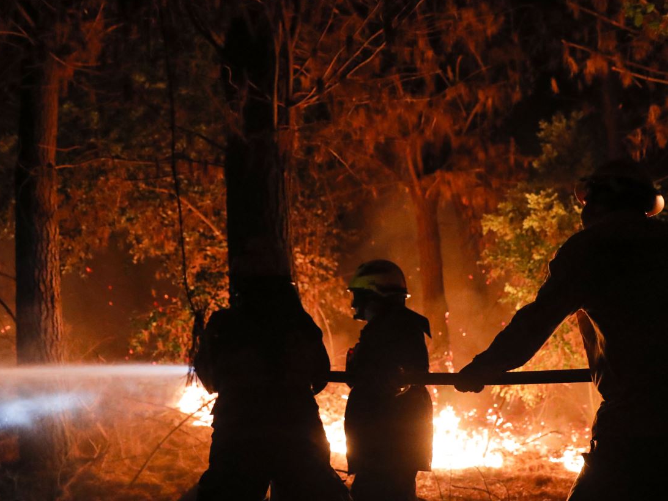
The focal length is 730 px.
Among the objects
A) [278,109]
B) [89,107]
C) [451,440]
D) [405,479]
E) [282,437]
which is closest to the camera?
[282,437]

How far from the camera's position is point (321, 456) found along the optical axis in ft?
11.7

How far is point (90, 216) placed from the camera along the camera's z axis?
11.7 meters

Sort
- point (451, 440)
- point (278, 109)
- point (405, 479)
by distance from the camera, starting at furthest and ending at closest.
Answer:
point (451, 440)
point (278, 109)
point (405, 479)

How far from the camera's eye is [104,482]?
7515mm

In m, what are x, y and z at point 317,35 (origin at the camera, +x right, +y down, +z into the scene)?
(-0.21, -2.65, 9.06)

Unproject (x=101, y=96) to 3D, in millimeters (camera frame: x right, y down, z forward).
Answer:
(-4571, -3009, 14363)

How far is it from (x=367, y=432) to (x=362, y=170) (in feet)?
38.8

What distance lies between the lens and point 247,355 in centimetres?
359

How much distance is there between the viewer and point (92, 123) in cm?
1391

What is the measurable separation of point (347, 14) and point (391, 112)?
1.42 metres

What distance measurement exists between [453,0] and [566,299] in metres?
6.72

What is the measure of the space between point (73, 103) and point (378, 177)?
21.3 ft

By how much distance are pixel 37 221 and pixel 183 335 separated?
133 inches

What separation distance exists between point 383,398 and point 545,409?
9335 mm

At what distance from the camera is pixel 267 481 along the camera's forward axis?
3.52 m

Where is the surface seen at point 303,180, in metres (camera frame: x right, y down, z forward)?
(-0.58, -1.35, 14.01)

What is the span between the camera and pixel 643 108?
15501mm

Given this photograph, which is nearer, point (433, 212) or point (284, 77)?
point (284, 77)

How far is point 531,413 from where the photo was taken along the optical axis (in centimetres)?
1313

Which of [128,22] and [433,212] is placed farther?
[433,212]

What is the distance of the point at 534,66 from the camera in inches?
484

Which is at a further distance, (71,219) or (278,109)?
(71,219)
